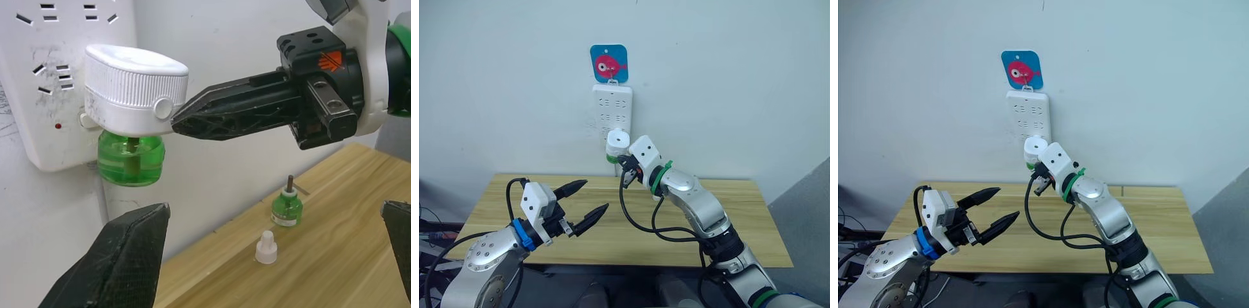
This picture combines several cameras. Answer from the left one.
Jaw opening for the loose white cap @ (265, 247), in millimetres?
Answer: It measures about 28 mm.
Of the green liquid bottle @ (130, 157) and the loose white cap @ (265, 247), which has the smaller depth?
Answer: The green liquid bottle, by the look of it.
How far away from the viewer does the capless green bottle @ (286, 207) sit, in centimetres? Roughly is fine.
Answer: 47 cm from the camera.
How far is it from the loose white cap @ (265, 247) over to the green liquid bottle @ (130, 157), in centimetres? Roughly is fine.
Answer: Around 26 cm, point to point.
